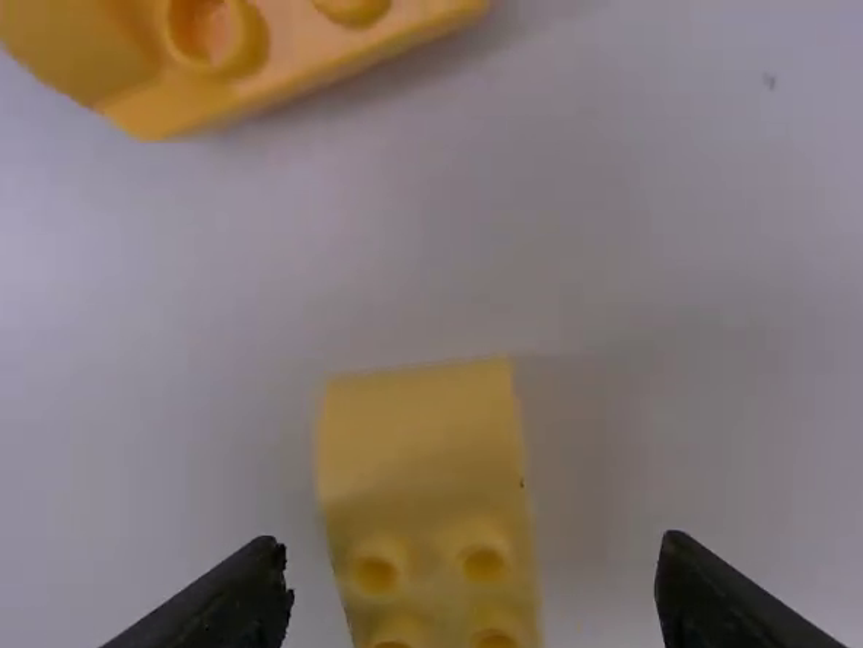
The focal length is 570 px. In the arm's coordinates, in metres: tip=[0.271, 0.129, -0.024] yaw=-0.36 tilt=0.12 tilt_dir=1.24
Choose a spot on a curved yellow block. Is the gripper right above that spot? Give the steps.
Curved yellow block: at (424, 454)
Spot straight below the gripper: (472, 566)
Error right in the image ≈ -0.006 m
Error up in the image ≈ 0.024 m
Image right, in the arm's axes = (cos(yaw), sin(yaw)) = (cos(-0.36), sin(-0.36)) = (0.936, -0.352)
Image up, in the arm's axes = (-sin(yaw), cos(yaw)) = (0.352, 0.936)
Move = error right · image right + error up · image up = -0.006 · (0.936, -0.352) + 0.024 · (0.352, 0.936) = (0.003, 0.025) m
Target = tip + move = (0.271, 0.129) + (0.003, 0.025) = (0.274, 0.154) m
Distance to move = √(0.003² + 0.025²) = 0.025 m
Lined up (within 0.02 m)? 0.025 ≥ 0.02, so no
